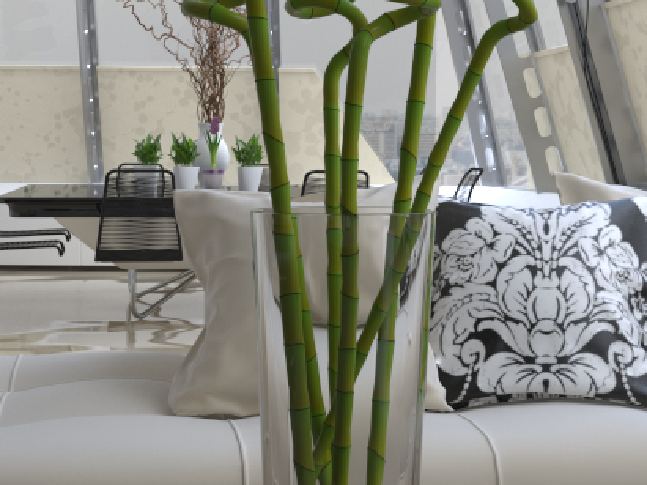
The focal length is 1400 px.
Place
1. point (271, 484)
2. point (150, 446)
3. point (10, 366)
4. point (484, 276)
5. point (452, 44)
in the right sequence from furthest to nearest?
point (452, 44) → point (10, 366) → point (484, 276) → point (150, 446) → point (271, 484)

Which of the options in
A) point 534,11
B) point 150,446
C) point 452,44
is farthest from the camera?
point 452,44

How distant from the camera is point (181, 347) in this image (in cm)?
730

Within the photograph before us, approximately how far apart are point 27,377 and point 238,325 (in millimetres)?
744

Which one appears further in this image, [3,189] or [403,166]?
[3,189]

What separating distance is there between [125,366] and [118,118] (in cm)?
880

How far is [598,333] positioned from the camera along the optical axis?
2.88 metres

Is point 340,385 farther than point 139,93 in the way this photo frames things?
No

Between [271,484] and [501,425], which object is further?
[501,425]

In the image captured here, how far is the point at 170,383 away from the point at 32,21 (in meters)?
9.23

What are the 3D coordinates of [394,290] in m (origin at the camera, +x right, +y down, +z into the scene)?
(0.07, 0.05, 1.45)

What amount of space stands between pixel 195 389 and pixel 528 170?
8.31 m

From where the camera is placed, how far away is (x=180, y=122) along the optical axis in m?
12.0

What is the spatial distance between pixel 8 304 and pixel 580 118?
3.97m

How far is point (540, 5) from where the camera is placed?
961cm

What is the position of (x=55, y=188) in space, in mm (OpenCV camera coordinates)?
(-1746, -362, 9300)

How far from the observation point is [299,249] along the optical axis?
144 centimetres

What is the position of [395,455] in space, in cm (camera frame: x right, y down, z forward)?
(8, 22, 147)

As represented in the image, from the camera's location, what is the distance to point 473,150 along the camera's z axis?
11.7m

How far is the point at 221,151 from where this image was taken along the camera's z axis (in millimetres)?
9074

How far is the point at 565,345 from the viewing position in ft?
9.41

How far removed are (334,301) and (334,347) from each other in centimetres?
5

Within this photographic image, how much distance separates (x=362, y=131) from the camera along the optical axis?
11949mm
